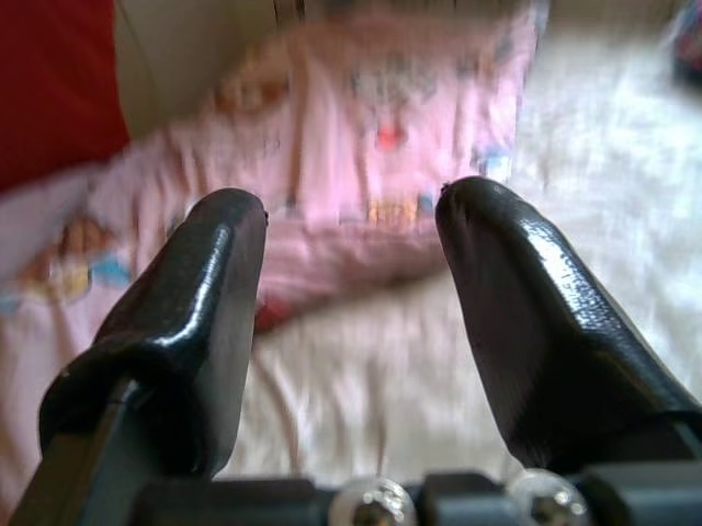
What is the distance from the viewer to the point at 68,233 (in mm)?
583

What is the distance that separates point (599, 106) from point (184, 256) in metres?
0.927

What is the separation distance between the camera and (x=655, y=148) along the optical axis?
2.288 ft

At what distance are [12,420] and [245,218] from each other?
0.406 m

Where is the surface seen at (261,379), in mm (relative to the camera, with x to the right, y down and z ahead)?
(-90, 122, 443)

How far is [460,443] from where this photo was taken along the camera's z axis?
38.8cm

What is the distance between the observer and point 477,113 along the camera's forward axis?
0.757 metres

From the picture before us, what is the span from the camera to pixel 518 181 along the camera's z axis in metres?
0.662

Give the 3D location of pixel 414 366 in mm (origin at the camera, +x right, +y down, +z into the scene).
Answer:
(64, 109, 445)

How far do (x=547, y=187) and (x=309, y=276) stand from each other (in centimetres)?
38.8

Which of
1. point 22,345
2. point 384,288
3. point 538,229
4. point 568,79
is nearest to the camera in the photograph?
point 538,229

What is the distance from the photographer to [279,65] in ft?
3.166

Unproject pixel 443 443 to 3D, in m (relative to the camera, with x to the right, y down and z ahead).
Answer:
(0.083, 0.163, 0.389)

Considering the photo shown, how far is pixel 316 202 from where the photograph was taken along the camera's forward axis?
0.592m

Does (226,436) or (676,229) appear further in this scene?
(676,229)

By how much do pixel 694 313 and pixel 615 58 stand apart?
0.707 m

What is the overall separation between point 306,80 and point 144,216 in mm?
455

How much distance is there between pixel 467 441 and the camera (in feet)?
1.276

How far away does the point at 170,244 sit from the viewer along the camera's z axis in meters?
0.069

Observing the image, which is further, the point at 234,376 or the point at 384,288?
the point at 384,288

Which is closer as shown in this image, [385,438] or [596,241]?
[385,438]

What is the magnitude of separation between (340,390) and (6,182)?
22.45 inches

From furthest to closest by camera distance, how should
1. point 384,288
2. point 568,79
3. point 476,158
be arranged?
point 568,79 → point 476,158 → point 384,288
